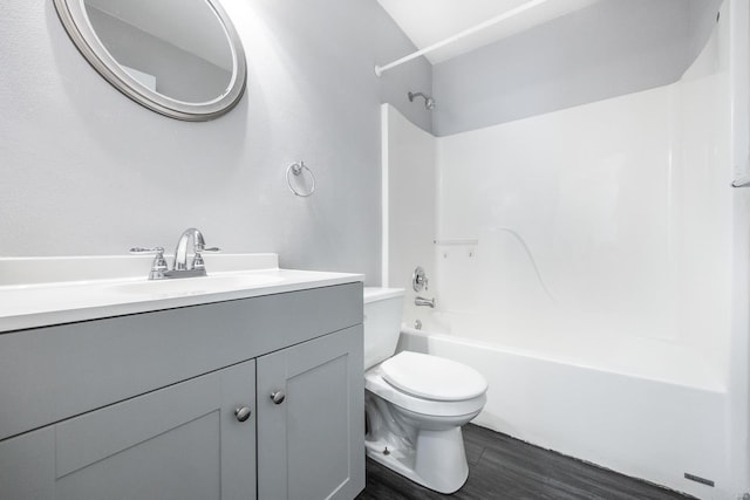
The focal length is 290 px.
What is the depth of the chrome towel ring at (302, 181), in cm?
137.9
